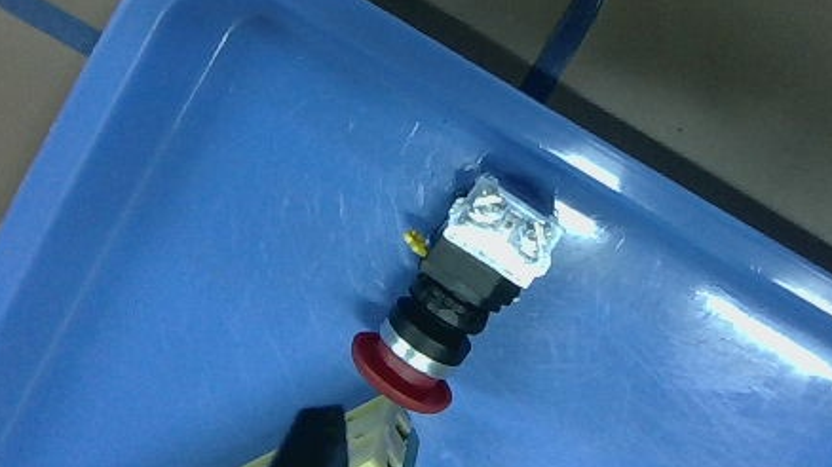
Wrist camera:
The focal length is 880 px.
What is the Euclidean distance from the gripper fingertips to the blue tray at (680, 392), in m? Roughly is fine. Format: JSON
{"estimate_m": 0.17}
